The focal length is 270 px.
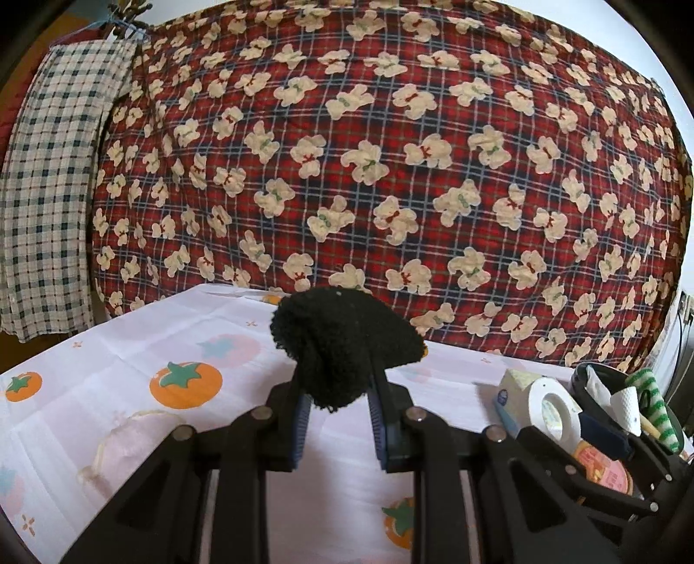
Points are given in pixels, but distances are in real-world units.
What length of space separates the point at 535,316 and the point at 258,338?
49.1 centimetres

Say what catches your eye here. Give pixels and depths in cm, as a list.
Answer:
- fuzzy black sock (343, 343): 9.5 cm
- fruit-print cloth (130, 347): 26.2 cm

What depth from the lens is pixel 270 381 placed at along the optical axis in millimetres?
284

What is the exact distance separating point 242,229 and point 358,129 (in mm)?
278

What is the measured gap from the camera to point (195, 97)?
39.8 centimetres

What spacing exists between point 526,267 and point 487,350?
0.579 feet

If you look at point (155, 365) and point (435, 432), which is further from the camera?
point (155, 365)

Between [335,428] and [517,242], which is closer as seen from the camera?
[335,428]

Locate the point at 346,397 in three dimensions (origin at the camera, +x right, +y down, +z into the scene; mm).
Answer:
(3, 38, 96)

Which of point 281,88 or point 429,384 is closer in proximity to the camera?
point 429,384

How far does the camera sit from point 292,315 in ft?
0.334

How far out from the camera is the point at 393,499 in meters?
0.158

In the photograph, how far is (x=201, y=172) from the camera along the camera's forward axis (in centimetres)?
44.1

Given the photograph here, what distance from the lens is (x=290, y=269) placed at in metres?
0.472

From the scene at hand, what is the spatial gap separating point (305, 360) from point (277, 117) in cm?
45.2

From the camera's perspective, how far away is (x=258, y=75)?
1.202 feet

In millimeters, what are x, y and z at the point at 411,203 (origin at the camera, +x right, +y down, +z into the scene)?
(113, -146, 384)

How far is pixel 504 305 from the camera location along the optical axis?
405mm
